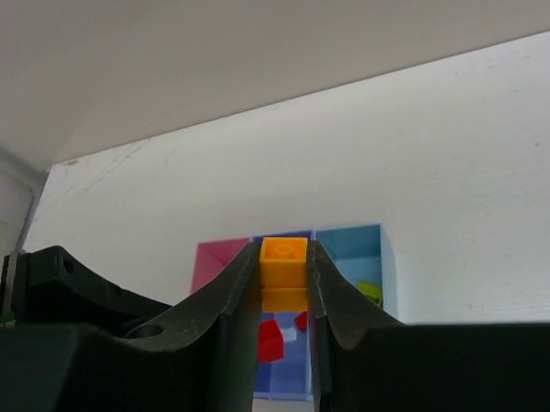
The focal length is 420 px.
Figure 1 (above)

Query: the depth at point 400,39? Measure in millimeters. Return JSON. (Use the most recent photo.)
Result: {"result_mm": 540}
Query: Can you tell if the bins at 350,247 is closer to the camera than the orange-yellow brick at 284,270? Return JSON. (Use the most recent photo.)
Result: {"result": false}
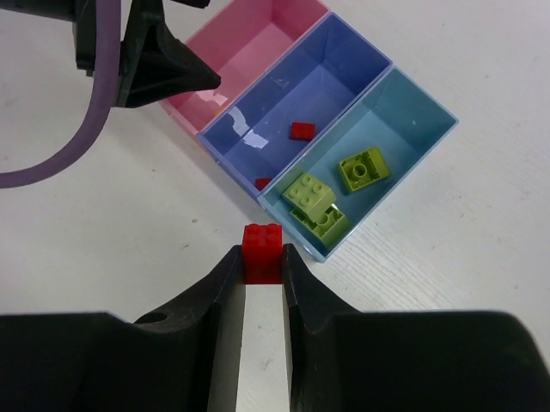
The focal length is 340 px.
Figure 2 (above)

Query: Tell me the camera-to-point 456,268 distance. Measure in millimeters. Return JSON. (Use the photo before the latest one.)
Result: {"result_mm": 435}
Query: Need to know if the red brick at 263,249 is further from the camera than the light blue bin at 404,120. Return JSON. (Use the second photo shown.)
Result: {"result": false}
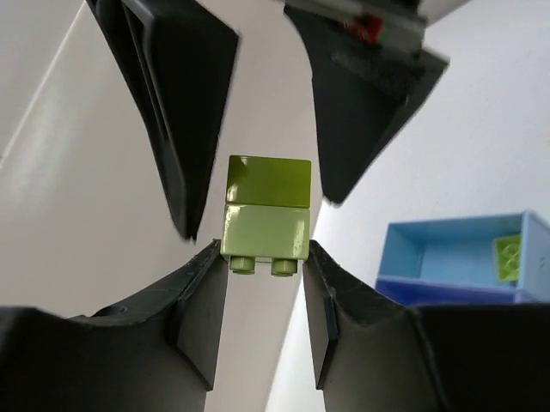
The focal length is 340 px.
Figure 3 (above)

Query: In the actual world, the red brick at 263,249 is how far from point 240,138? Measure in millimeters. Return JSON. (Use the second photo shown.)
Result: {"result_mm": 239}
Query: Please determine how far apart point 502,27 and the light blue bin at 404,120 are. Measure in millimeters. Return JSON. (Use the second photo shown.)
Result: {"result_mm": 172}
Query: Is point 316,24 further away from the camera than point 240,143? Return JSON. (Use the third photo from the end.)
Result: {"result": false}
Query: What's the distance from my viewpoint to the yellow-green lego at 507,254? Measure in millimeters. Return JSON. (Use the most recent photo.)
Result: {"result_mm": 346}
